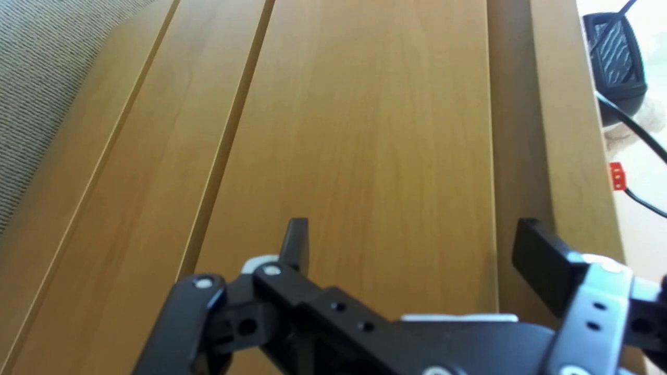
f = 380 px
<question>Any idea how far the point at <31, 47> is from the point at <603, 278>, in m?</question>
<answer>0.821 m.</answer>
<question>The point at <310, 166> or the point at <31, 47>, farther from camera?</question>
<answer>The point at <31, 47>.</answer>
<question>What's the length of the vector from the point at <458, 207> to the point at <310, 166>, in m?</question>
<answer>0.108 m.</answer>
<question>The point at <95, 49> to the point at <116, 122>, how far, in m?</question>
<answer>0.336 m.</answer>
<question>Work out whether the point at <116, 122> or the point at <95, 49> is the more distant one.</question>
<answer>The point at <95, 49>.</answer>
